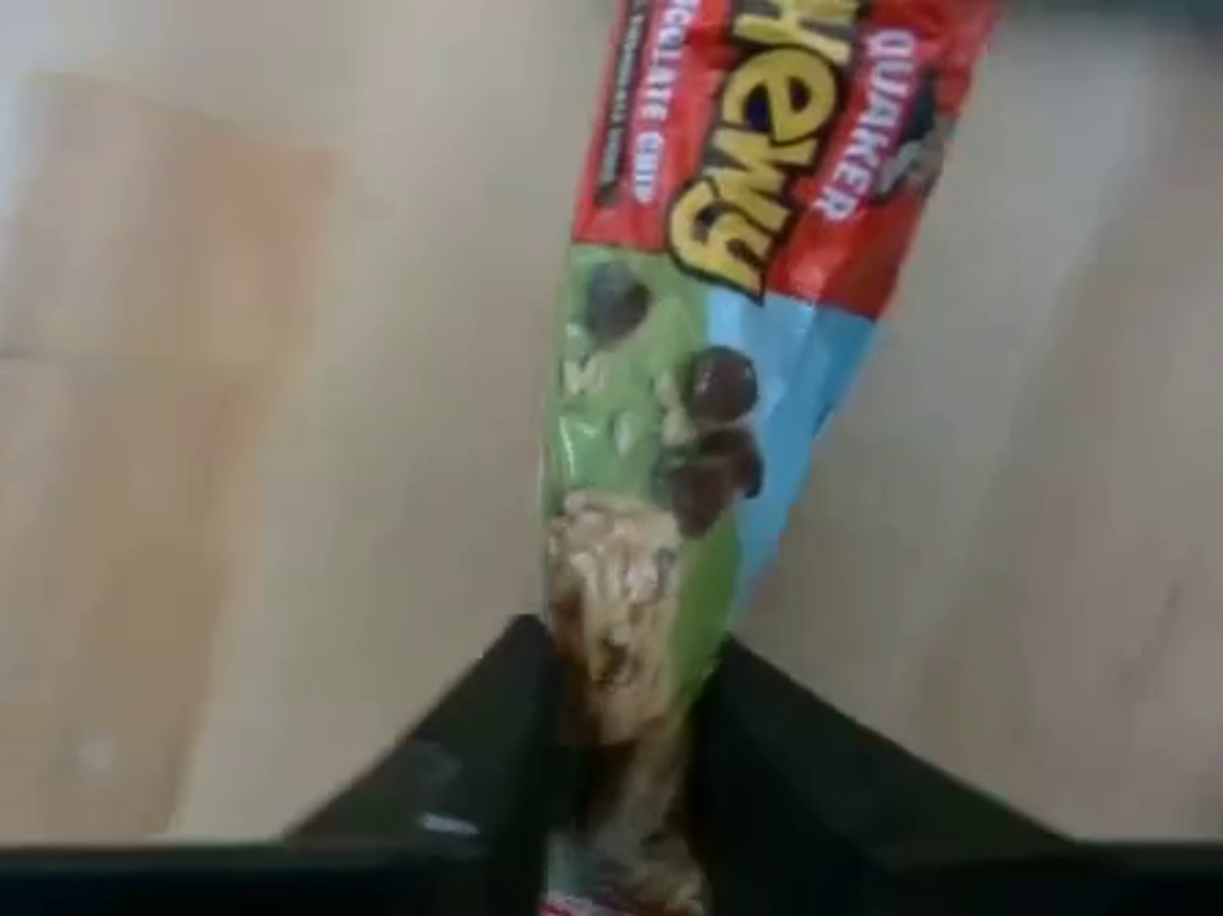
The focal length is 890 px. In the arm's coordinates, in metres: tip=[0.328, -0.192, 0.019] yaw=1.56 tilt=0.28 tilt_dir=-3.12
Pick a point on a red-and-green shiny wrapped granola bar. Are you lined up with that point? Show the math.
Red-and-green shiny wrapped granola bar: pixel (706, 412)
Spot straight below the gripper: (616, 657)
Offset right in the image ≈ 0.007 m
Offset up in the image ≈ 0.029 m
Image right, in the arm's axes = (cos(yaw), sin(yaw)) = (cos(1.56), sin(1.56)) = (0.011, 1.000)
Image up, in the arm's axes = (-sin(yaw), cos(yaw)) = (-1.000, 0.011)
Move = offset right × image right + offset up × image up = 0.007 × (0.011, 1.000) + 0.029 × (-1.000, 0.011) = (-0.029, 0.007) m
Goal = tip + move = (0.328, -0.192) + (-0.029, 0.007) = (0.299, -0.185) m
Length of the move = √((-0.029)² + 0.007²) = 0.030 m
Lined up (within 0.02 m)? 0.030 ≥ 0.02, so no
